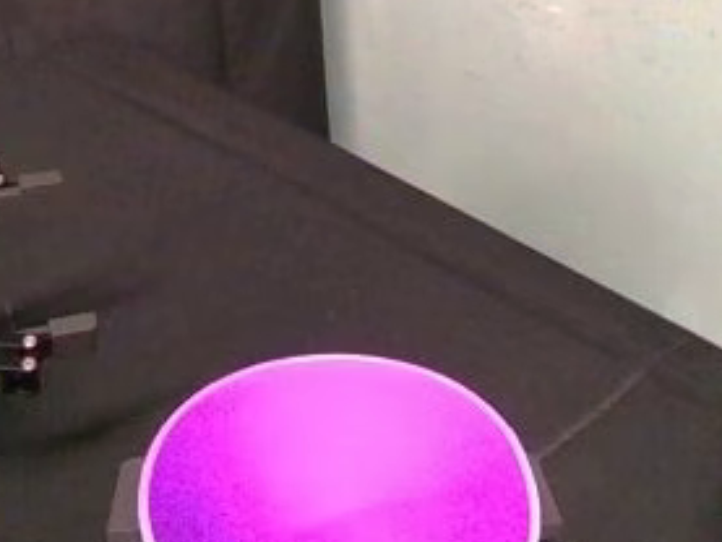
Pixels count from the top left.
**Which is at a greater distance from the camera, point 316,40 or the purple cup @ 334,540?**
Point 316,40.

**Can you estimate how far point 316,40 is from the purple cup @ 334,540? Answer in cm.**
Approximately 90.0 centimeters.

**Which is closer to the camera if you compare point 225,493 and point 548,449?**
Point 225,493.

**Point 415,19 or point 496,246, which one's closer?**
Point 496,246.

